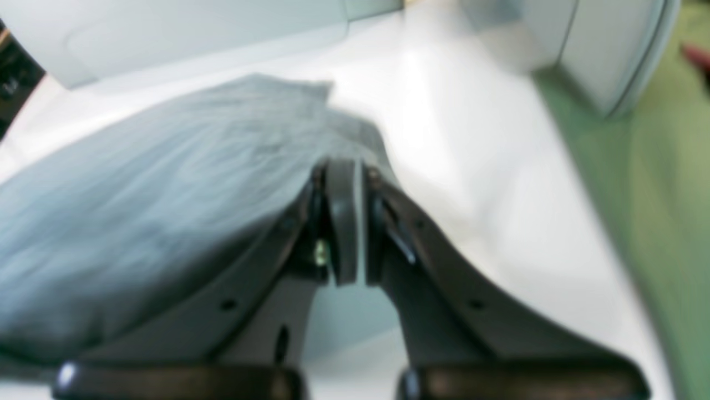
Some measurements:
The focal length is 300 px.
point-to-point distance the surface at column 544, row 163–the surface at column 377, row 304 ... 22 cm
the surface at column 309, row 78 distance to camera ... 50 cm
depth gap the surface at column 79, row 103 vs the surface at column 377, row 304 ... 31 cm
estimated depth of the surface at column 544, row 163 ... 31 cm
depth of the surface at column 497, row 238 ... 28 cm
deeper of the surface at column 696, row 303 and the surface at column 604, row 201 ... the surface at column 604, row 201
the surface at column 79, row 103 to the surface at column 497, row 238 straight line ... 76 cm
